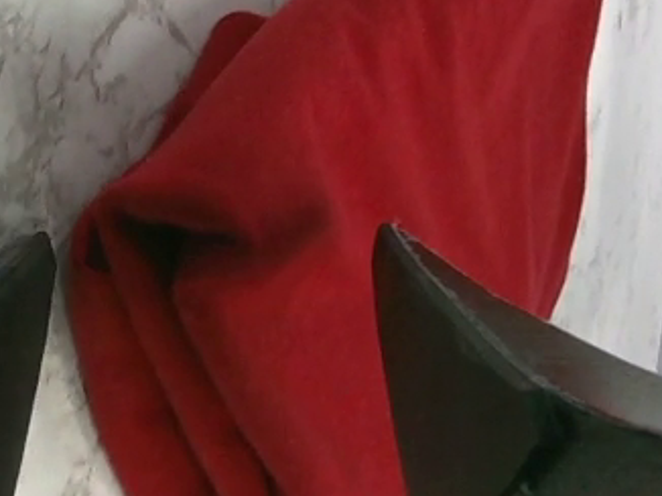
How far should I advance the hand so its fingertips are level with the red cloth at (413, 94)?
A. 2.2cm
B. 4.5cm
B
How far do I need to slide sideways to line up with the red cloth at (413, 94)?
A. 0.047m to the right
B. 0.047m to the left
A
